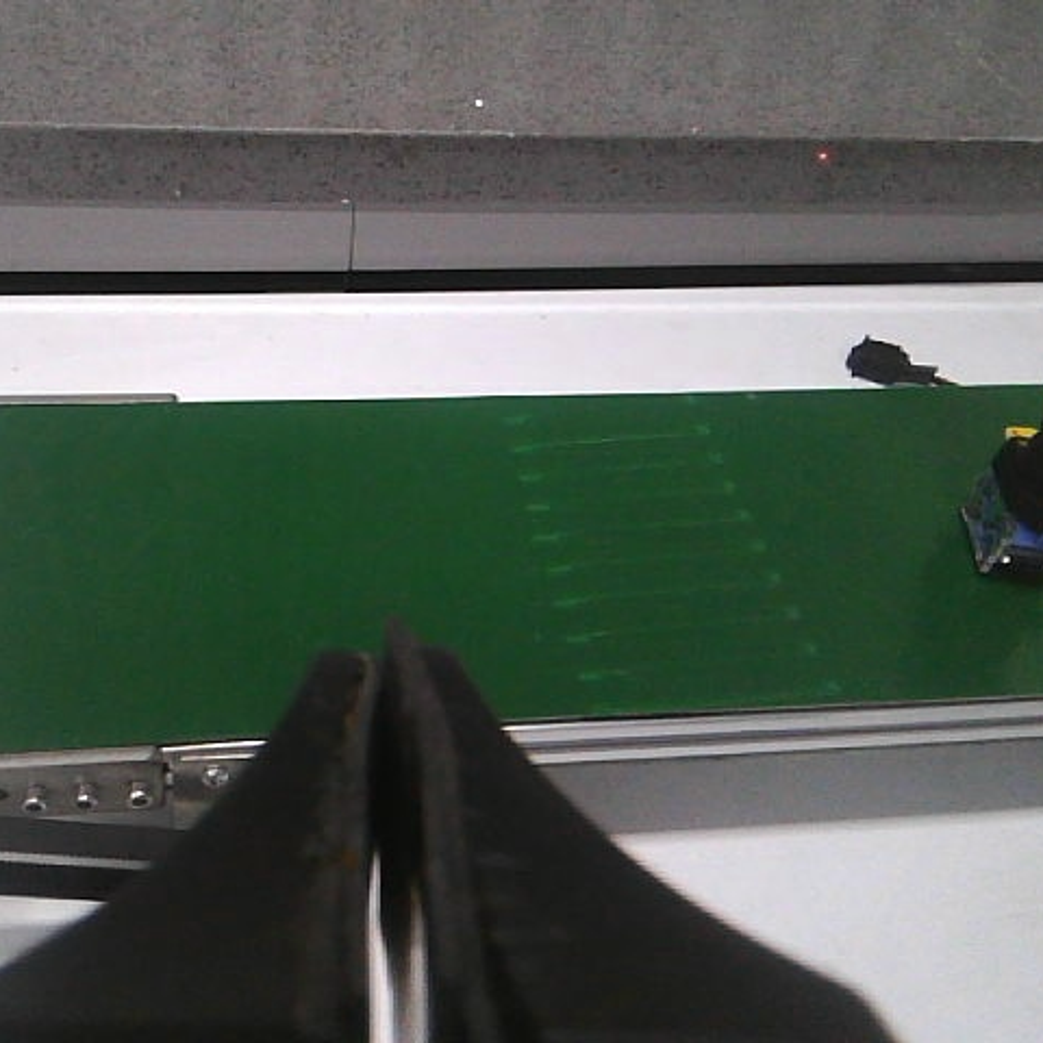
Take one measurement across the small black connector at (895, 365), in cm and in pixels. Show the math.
Real span ≈ 5.0 cm
Edge pixels: (850, 354), (945, 378)
Span in pixels = √((945 − 850)² + (378 − 354)²) = 98 px
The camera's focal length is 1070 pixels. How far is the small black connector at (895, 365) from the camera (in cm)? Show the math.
Distance = focal length × real span ÷ span in pixels = 1070 × 5.0 ÷ 98 = 54.6 cm
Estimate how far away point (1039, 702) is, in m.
0.337
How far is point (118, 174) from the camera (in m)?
0.524
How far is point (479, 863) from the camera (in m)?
0.071
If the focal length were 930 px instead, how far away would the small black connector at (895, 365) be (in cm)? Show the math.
Distance = focal length × real span ÷ span in pixels = 930 × 5.0 ÷ 98 = 47.4 cm
